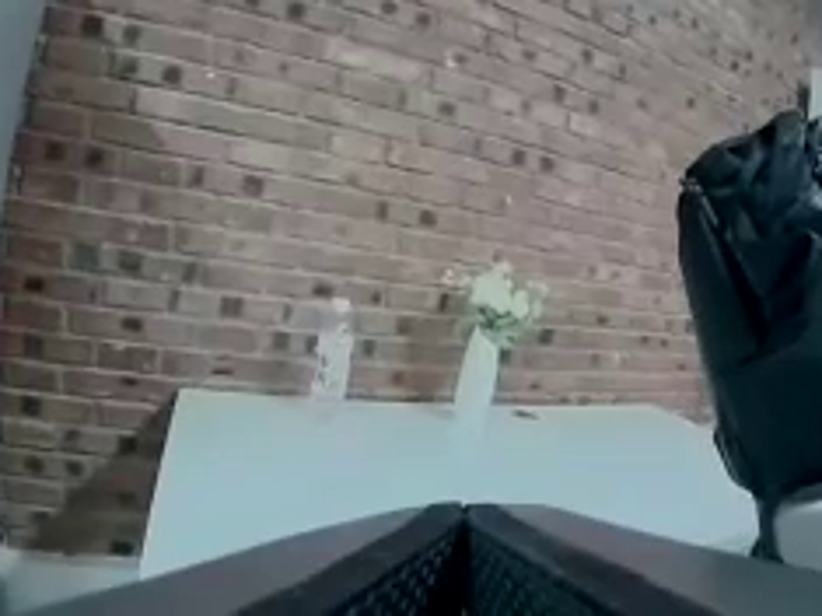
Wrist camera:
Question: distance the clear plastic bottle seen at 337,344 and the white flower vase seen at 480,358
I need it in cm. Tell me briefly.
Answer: approx 28.4 cm

